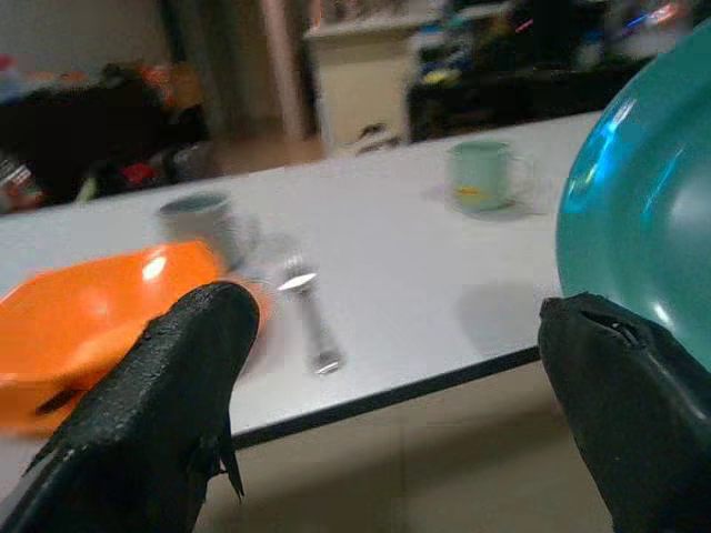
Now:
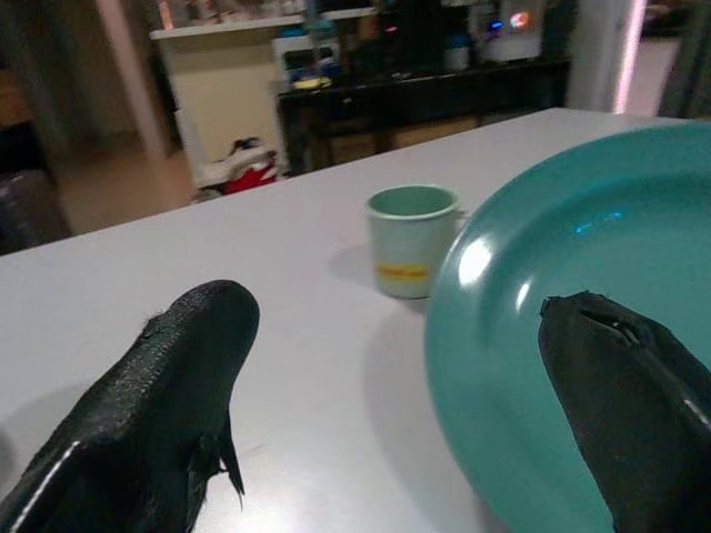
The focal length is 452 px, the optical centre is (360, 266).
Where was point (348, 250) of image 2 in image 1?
[439, 189]
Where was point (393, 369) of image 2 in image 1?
[451, 242]
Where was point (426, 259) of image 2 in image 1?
[484, 186]
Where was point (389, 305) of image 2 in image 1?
[458, 216]
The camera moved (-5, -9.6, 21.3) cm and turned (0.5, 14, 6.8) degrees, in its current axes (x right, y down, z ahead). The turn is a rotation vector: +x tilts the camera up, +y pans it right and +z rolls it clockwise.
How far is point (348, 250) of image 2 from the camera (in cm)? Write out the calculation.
In image 1: (439, 189)
Lens distortion: small
Corrected for the turn = (439, 189) rotated by (-0.5, -14, -6.8) degrees = (319, 192)
Disparity in y = 192 − 250 = -58 px
Pixels from centre = 192 − 266 = -74 px
Depth = (focal length × move down − pixels from centre × move ahead) ÷ disparity = (452 × (-9.6) − (-74) × 21.3) ÷ (-58) = (-4339.2 − (-1576.2)) ÷ (-58) = -2763 ÷ (-58) = 47.6 cm
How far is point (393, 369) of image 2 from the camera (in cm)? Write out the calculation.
In image 1: (451, 242)
Lens distortion: small
Corrected for the turn = (451, 242) rotated by (-0.5, -14, -6.8) degrees = (336, 242)
Disparity in y = 242 − 369 = -127 px
Pixels from centre = 242 − 266 = -24 px
Depth = (focal length × move down − pixels from centre × move ahead) ÷ disparity = (452 × (-9.6) − (-24) × 21.3) ÷ (-127) = (-4339.2 − (-511.2)) ÷ (-127) = -3828 ÷ (-127) = 30.1 cm
